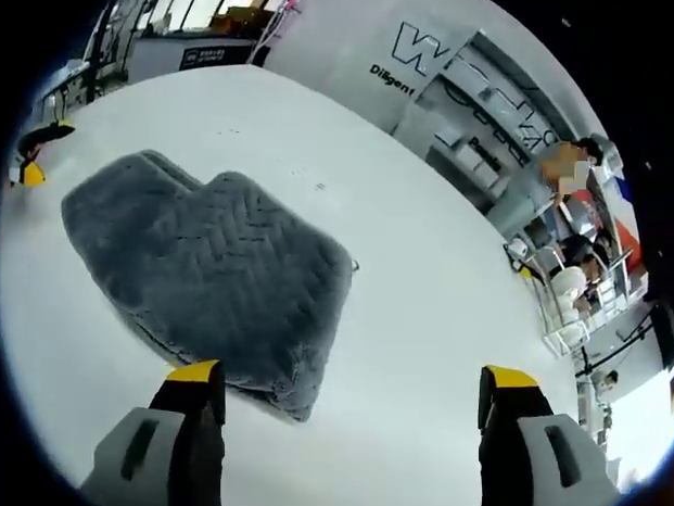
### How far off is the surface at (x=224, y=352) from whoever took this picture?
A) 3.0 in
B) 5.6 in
B) 5.6 in

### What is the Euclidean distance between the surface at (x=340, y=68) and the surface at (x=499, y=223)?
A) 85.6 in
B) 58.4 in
A) 85.6 in

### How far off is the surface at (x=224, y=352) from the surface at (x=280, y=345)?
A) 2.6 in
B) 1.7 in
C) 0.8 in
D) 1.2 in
B) 1.7 in

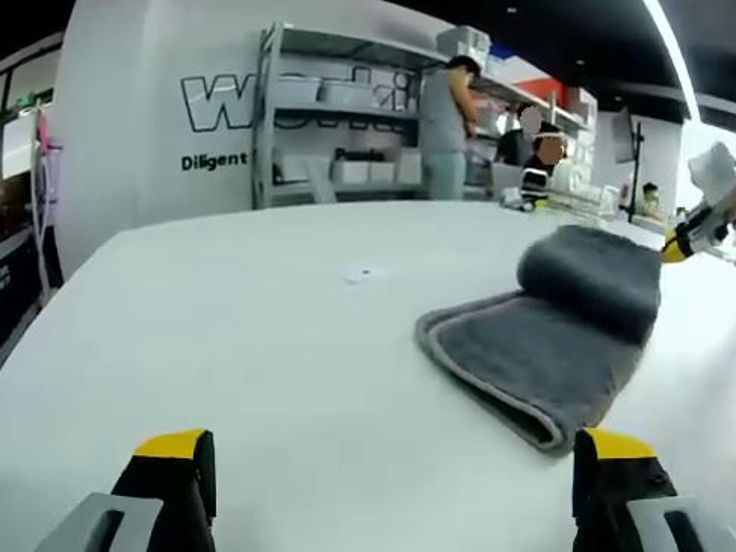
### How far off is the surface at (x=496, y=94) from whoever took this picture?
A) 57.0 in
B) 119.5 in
B) 119.5 in

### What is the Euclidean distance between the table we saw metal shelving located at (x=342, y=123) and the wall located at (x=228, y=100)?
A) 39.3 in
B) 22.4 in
A) 39.3 in

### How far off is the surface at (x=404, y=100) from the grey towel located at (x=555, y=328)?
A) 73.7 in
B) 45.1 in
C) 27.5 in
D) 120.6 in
D) 120.6 in

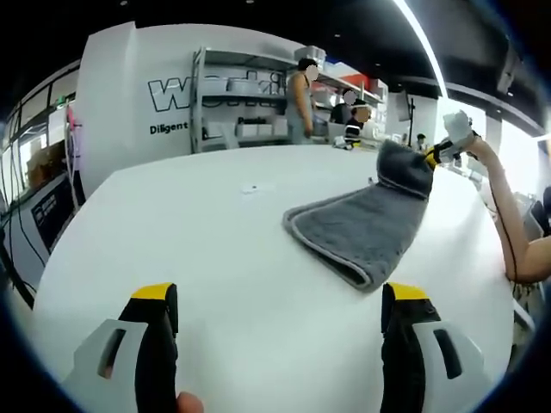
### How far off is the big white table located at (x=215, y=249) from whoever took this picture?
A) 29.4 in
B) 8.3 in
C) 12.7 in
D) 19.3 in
B) 8.3 in

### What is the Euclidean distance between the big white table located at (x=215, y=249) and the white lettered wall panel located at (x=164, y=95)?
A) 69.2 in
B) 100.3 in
B) 100.3 in

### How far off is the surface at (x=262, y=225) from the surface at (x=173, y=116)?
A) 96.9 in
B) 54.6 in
A) 96.9 in

